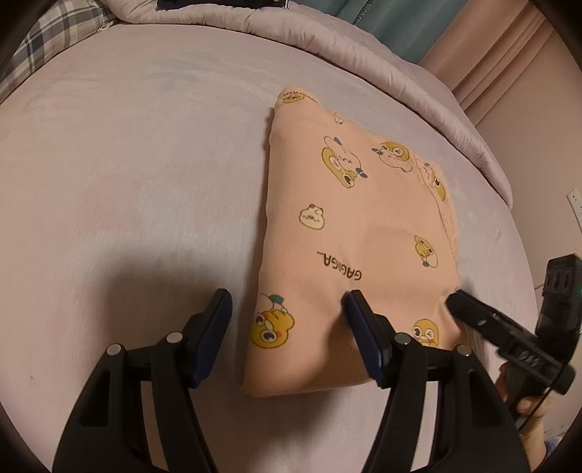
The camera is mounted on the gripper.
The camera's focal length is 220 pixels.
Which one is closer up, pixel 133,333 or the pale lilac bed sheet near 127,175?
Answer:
Pixel 133,333.
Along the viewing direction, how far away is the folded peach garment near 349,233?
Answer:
11.8 centimetres.
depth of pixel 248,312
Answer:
11.0 centimetres.
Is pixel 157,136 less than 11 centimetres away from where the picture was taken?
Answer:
No.
